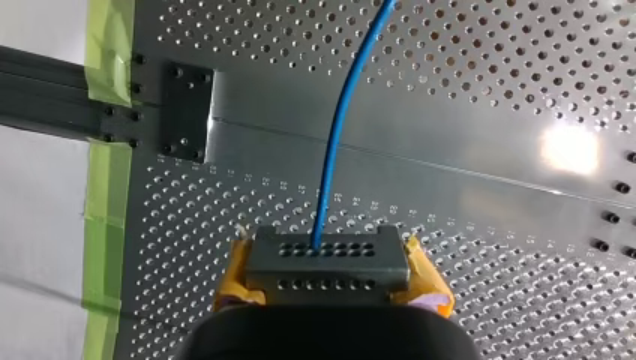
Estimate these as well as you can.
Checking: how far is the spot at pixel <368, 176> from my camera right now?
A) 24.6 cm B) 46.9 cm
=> B)
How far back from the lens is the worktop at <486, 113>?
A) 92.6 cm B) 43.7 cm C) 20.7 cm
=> B)
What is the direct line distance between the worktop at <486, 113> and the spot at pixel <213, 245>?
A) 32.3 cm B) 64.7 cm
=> A)
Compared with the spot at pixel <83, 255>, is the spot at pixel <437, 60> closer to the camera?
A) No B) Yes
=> B)
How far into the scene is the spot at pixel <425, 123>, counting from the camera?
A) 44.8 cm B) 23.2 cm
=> A)
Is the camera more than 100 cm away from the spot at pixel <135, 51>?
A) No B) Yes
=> A)
